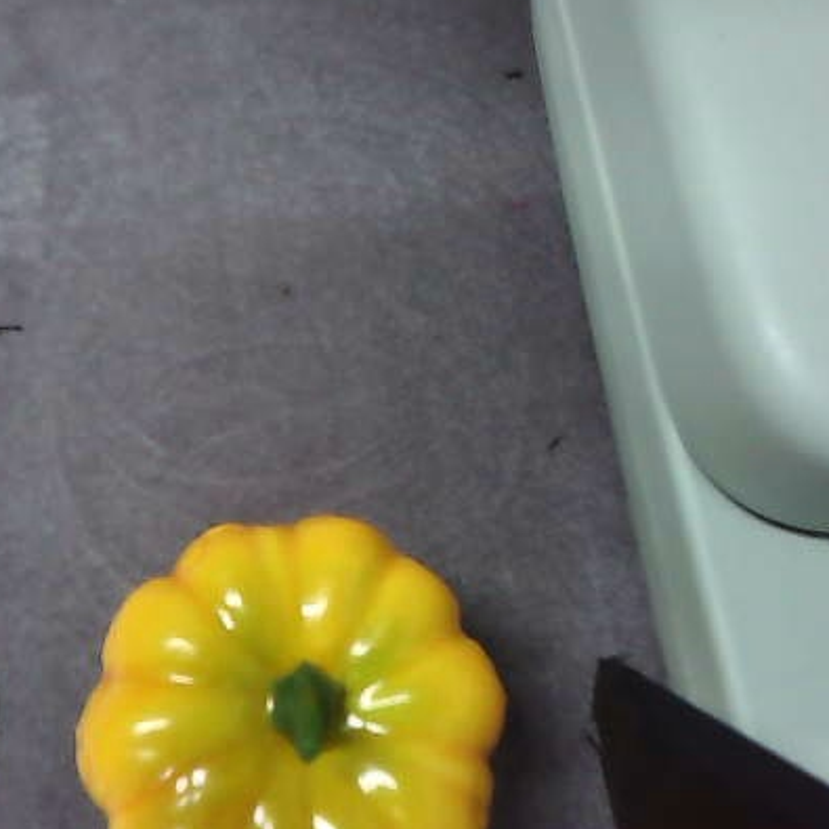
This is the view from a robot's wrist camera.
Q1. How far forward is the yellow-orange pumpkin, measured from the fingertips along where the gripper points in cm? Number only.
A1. 3.0

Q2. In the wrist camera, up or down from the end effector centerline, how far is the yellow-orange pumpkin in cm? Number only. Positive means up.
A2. -2.9

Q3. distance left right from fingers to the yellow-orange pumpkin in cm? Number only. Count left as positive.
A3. 0.1

